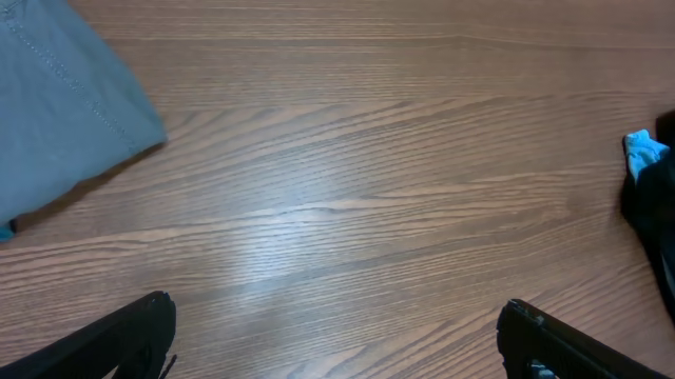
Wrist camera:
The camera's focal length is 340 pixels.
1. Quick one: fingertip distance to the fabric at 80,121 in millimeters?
304 mm
